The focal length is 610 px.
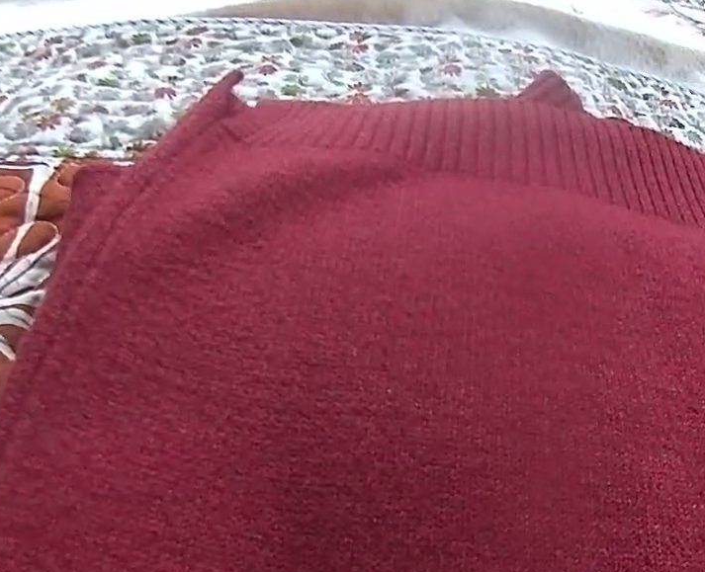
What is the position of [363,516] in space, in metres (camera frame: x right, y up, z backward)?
(0.002, -0.050, -0.126)

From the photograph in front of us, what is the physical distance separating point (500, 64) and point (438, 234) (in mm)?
189

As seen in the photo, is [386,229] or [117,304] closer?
[117,304]

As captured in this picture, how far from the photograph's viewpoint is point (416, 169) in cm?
22.8

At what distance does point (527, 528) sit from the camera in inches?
4.91

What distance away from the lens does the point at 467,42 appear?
1.159 ft

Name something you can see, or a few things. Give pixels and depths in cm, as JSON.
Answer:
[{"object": "dark red knitted sweater", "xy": [477, 411], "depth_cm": 14.6}]

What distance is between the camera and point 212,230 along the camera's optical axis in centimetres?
18.3

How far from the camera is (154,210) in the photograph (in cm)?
18.6

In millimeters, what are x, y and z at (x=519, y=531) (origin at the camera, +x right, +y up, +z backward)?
(37, -54, -124)

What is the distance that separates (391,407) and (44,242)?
0.15 metres

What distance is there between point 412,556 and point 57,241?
0.17 m

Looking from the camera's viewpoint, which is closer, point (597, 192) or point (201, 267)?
point (201, 267)

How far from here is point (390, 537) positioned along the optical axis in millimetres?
122

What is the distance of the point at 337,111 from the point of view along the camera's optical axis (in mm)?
259

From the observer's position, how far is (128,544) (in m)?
0.11

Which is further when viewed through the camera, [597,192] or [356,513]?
[597,192]

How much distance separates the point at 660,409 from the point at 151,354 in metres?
0.14
